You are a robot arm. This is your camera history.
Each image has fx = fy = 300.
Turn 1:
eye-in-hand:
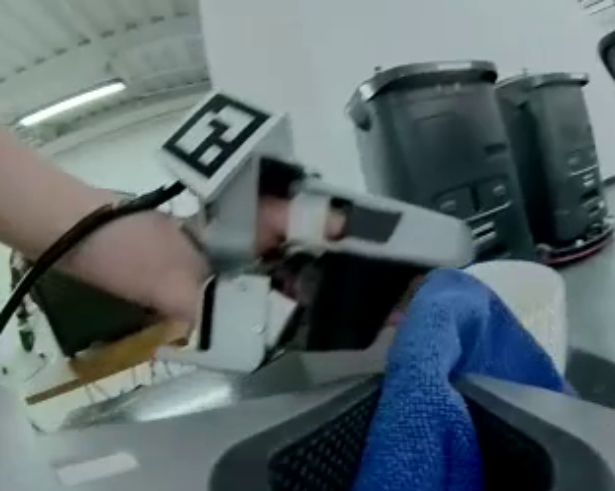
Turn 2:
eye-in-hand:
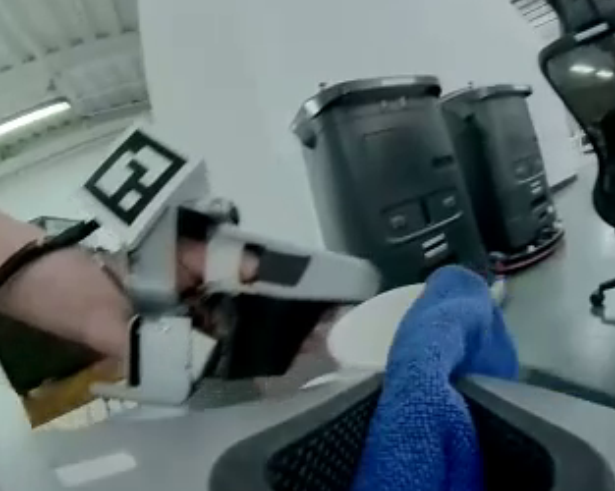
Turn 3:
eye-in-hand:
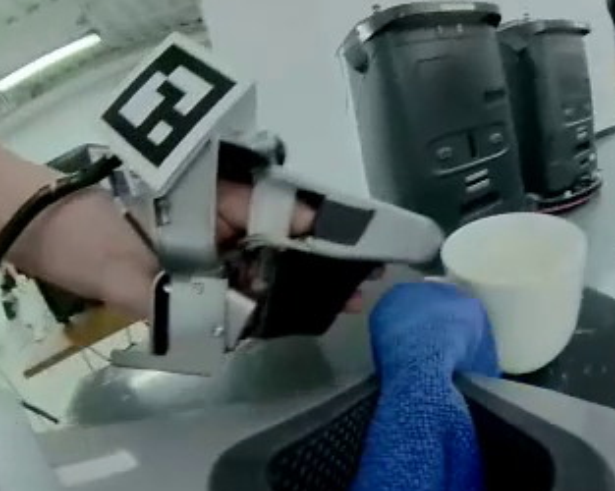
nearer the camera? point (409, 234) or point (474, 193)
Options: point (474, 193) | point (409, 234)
point (409, 234)

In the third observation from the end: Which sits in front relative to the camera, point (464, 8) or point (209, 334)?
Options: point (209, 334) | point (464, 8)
point (209, 334)

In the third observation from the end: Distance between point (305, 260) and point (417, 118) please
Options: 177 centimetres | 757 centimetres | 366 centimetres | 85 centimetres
85 centimetres

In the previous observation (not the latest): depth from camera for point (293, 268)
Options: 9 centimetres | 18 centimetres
18 centimetres

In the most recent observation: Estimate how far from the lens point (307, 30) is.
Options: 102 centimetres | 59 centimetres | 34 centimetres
59 centimetres

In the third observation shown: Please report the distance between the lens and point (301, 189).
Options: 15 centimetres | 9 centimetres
15 centimetres

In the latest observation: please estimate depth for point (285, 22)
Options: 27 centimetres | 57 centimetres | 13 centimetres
57 centimetres

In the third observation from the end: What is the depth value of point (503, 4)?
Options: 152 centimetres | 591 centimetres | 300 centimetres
152 centimetres

